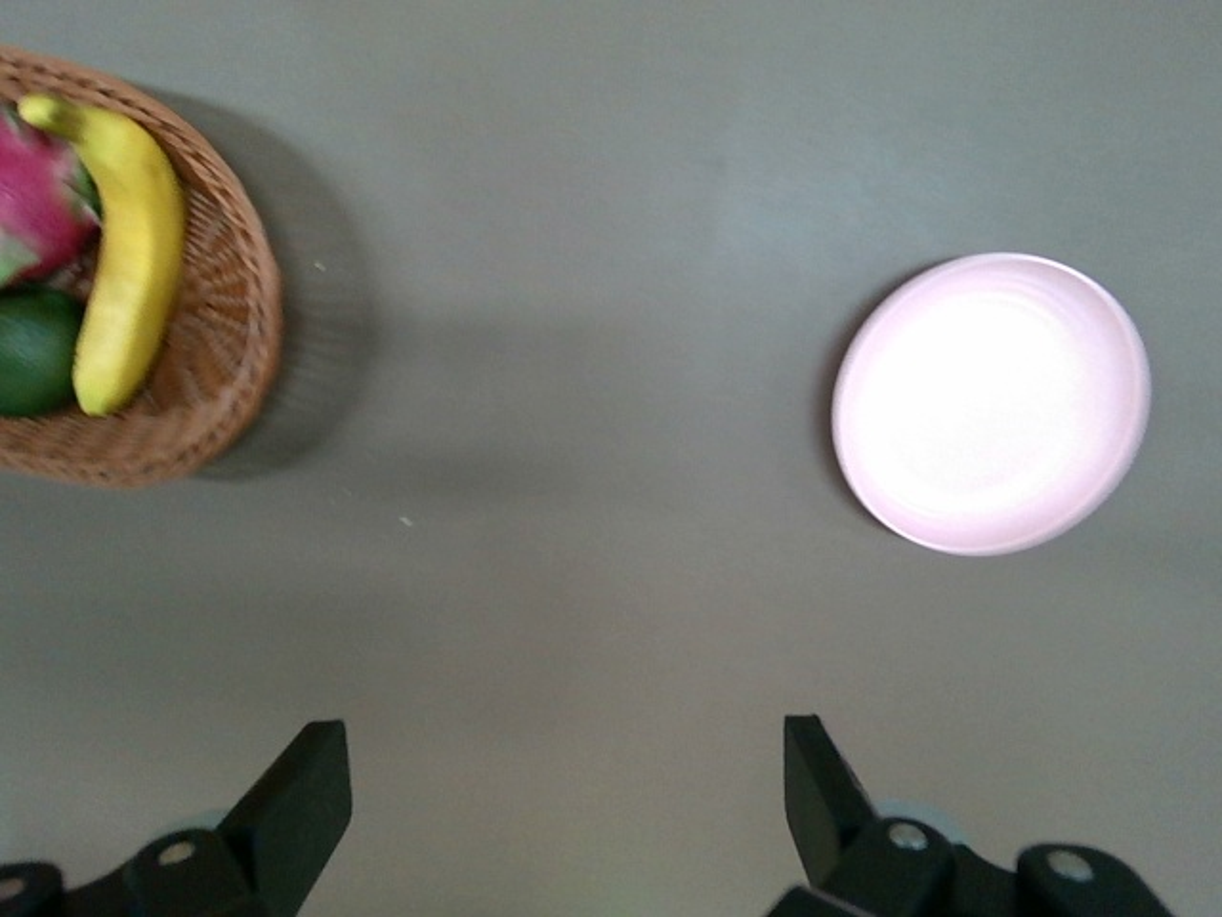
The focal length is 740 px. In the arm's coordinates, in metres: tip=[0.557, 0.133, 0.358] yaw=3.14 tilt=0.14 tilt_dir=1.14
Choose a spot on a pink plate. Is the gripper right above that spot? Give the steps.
Pink plate: at (990, 409)
Where the gripper would land: (624, 423)
Gap right in the picture ≈ 0.245 m
Gap up in the picture ≈ 0.009 m
Picture right, in the arm's axes = (cos(yaw), sin(yaw)) = (cos(3.14), sin(3.14)) = (-1.000, 0.002)
Picture up, in the arm's axes = (-sin(yaw), cos(yaw)) = (-0.002, -1.000)
Move = gap right × picture right + gap up × picture up = 0.245 × (-1.000, 0.002) + 0.009 × (-0.002, -1.000) = (-0.245, -0.009) m
New position = tip + move = (0.557, 0.133) + (-0.245, -0.009) = (0.312, 0.124) m
Distance to move = √((-0.245)² + (-0.009)²) = 0.245 m
Lined up (within 0.02 m)? 0.245 ≥ 0.02, so no
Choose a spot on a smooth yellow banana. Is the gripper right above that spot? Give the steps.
Smooth yellow banana: at (128, 306)
Where the gripper would land: (624, 423)
Gap right in the picture ≈ -0.299 m
Gap up in the picture ≈ 0.085 m
Picture right, in the arm's axes = (cos(yaw), sin(yaw)) = (cos(3.14), sin(3.14)) = (-1.000, 0.002)
Picture up, in the arm's axes = (-sin(yaw), cos(yaw)) = (-0.002, -1.000)
Move = gap right × picture right + gap up × picture up = -0.299 × (-1.000, 0.002) + 0.085 × (-0.002, -1.000) = (0.299, -0.086) m
New position = tip + move = (0.557, 0.133) + (0.299, -0.086) = (0.856, 0.047) m
Distance to move = √(0.299² + (-0.086)²) = 0.311 m
Lined up (within 0.02 m)? 0.311 ≥ 0.02, so no
